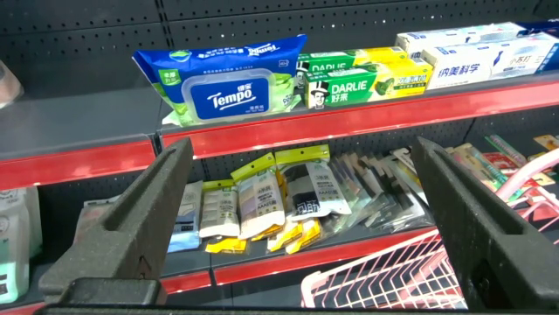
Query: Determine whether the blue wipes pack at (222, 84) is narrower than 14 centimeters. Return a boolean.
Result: true
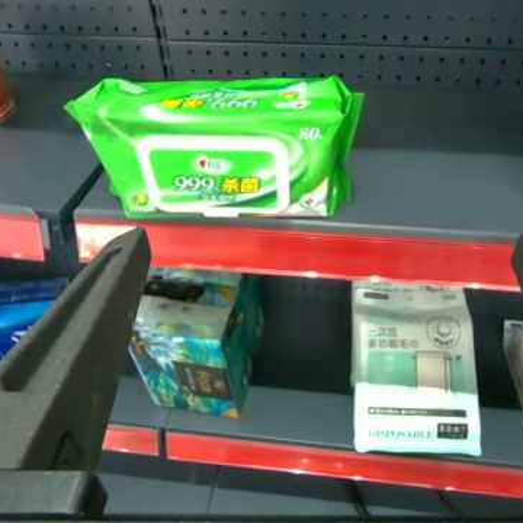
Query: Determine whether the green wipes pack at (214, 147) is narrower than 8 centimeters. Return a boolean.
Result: false
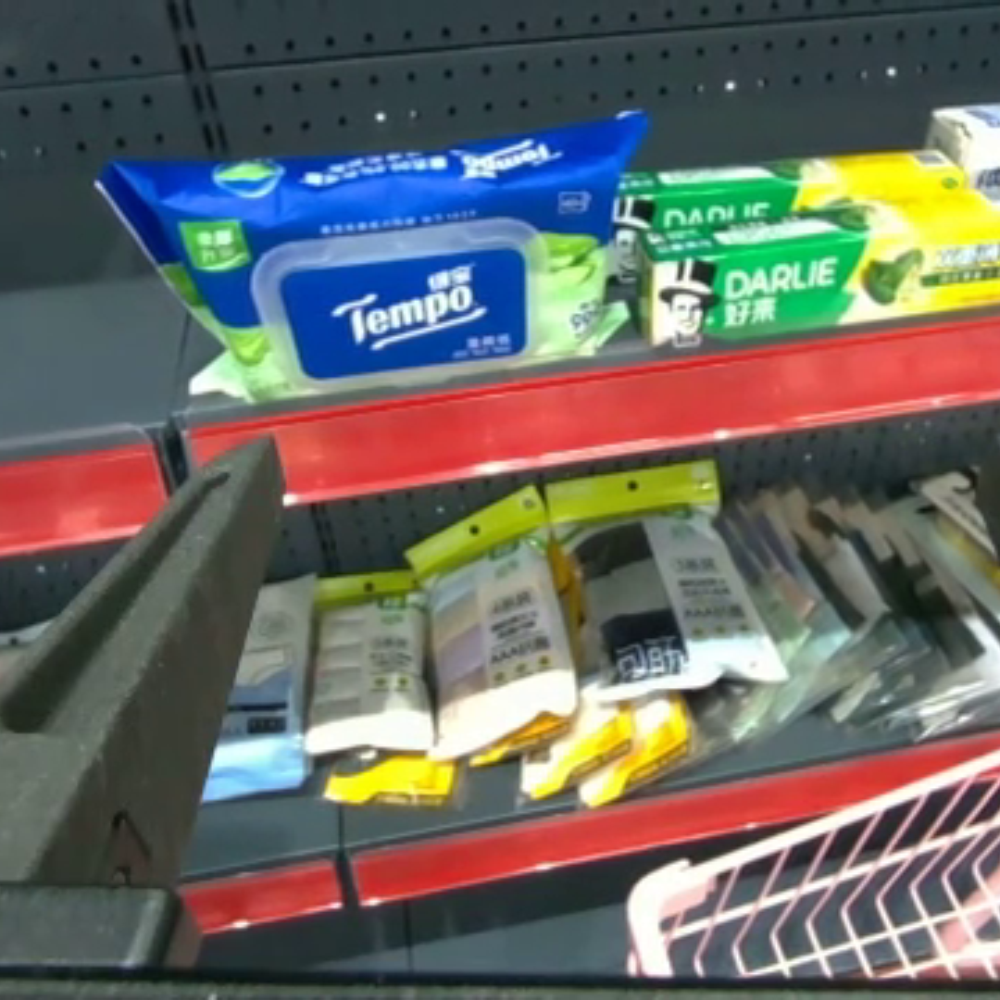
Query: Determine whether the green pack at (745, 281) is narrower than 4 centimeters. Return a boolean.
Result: false
